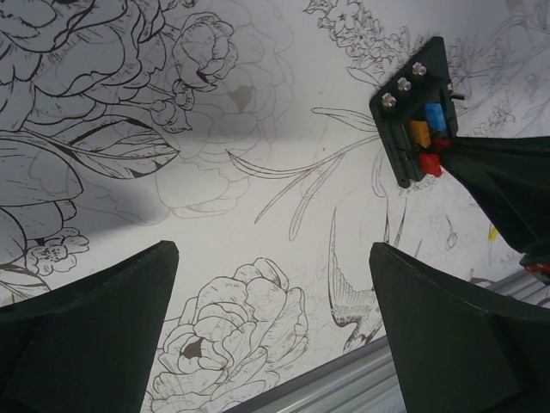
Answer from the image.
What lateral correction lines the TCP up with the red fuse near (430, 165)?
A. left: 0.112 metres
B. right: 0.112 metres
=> B.
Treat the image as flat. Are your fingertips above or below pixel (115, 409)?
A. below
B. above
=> B.
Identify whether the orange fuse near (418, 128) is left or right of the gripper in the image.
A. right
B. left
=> A.
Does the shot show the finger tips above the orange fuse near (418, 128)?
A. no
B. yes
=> A.
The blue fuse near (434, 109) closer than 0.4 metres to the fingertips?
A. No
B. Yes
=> B.
